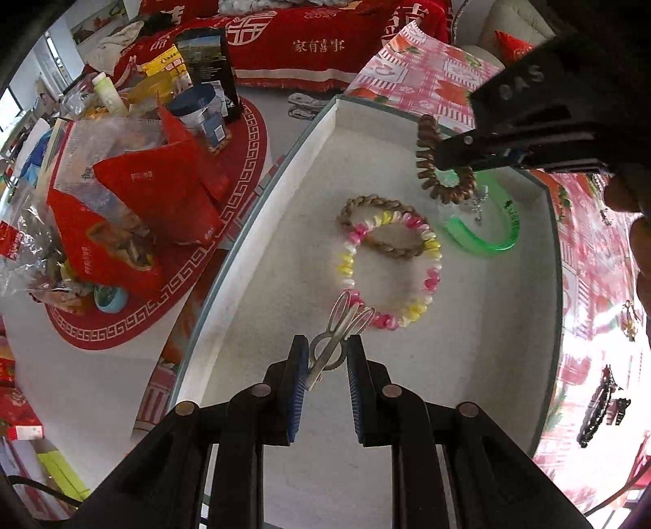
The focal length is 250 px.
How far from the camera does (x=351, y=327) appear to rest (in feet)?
0.432

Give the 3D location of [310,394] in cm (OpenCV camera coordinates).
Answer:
(-1.0, 6.5, 13.0)

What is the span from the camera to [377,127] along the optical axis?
184 mm

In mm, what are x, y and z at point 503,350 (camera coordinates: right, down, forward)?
(122, 50, 138)

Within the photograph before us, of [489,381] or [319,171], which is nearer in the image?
[489,381]

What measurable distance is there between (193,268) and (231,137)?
1.007ft

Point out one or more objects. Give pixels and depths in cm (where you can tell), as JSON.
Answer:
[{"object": "silver metal hair clip", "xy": [337, 337], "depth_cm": 12.9}, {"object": "green bangle", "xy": [481, 244]}, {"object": "braided brown bracelet", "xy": [390, 203]}, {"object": "white tray", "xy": [284, 227], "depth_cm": 16.2}]

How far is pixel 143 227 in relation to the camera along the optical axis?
1.080 ft

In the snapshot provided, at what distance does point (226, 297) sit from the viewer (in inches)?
4.99

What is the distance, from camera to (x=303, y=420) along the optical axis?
125mm

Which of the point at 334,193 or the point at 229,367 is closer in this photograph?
the point at 229,367

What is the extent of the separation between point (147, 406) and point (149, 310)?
30.6cm

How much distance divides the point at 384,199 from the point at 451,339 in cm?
10.2

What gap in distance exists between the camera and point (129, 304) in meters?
0.341

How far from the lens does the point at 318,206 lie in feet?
0.551

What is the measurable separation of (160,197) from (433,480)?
0.355 metres

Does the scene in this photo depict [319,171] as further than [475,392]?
Yes

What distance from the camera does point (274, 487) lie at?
110mm
